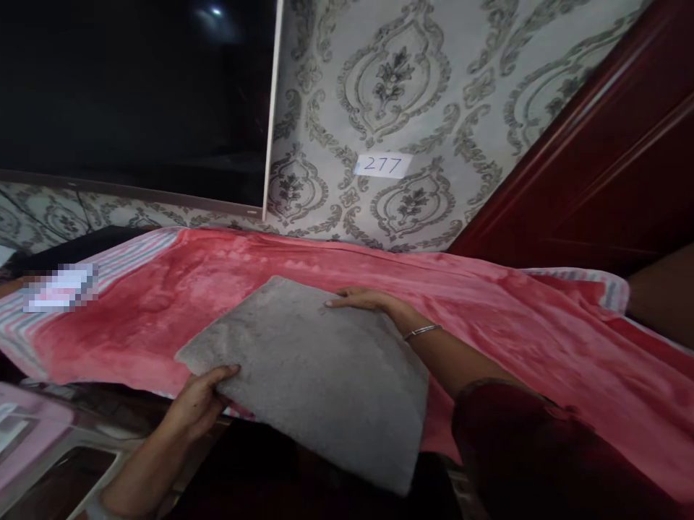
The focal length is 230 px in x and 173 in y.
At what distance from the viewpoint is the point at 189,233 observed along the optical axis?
23.58 inches

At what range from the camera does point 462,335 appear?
0.55 meters

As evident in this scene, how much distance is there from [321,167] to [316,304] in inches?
18.78

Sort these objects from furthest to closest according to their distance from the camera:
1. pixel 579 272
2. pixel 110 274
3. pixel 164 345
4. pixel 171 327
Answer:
pixel 579 272 → pixel 110 274 → pixel 171 327 → pixel 164 345

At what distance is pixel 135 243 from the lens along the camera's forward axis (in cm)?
56.3

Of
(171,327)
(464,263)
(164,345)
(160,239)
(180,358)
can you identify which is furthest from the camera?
(464,263)

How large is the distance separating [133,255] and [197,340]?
0.46m

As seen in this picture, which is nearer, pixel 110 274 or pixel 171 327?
pixel 171 327

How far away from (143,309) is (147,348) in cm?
10.9

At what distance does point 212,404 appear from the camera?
0.876 ft

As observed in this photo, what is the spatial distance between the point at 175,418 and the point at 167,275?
0.37 metres

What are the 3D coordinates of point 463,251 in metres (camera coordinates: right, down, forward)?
(0.359, -0.037, 0.885)

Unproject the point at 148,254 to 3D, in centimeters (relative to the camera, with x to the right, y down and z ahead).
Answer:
(-54.2, -2.0, 52.4)

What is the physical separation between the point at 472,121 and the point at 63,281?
3.325 ft

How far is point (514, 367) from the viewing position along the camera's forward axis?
0.52 meters

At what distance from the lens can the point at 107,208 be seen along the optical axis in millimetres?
657

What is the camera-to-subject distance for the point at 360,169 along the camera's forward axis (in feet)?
2.13

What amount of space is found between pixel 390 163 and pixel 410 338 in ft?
1.80

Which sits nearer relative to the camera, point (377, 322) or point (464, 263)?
point (377, 322)

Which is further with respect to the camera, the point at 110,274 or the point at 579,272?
the point at 579,272

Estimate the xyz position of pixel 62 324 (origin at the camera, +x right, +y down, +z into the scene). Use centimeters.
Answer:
(-50.1, 15.3, 29.9)

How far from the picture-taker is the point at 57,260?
44.3 centimetres

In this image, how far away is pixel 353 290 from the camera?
473 millimetres
